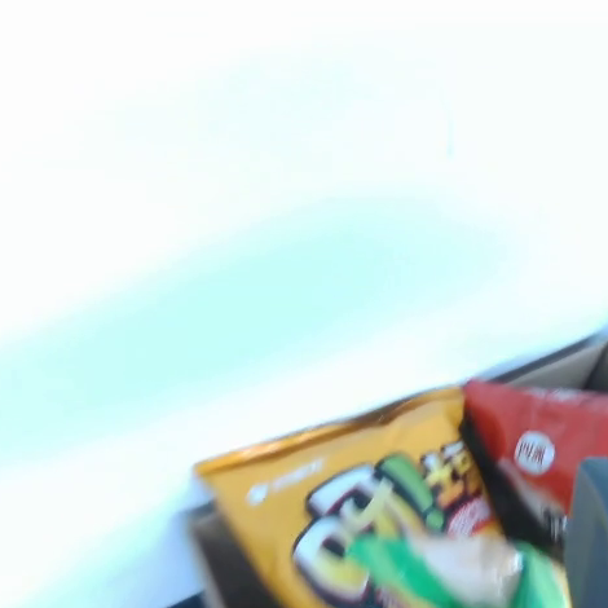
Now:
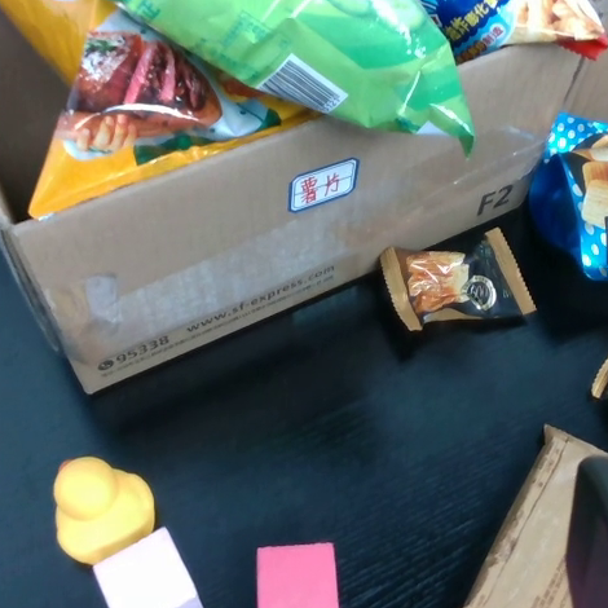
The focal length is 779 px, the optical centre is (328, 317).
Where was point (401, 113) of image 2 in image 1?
out of view
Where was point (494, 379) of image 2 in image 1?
out of view
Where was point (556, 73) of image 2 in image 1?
out of view
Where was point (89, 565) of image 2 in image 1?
out of view
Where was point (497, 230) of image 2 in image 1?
out of view
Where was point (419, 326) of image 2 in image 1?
out of view
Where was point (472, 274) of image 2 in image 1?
out of view
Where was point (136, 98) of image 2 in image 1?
out of view
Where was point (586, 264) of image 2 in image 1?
out of view
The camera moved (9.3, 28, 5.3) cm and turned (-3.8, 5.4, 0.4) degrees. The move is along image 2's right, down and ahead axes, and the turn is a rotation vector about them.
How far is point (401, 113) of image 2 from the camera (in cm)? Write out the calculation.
Same point in image 1: out of view, so can't triangulate
Estimated depth ≈ 32.1 cm
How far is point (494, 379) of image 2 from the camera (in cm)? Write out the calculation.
Same point in image 1: out of view, so can't triangulate
Estimated depth ≈ 46.9 cm
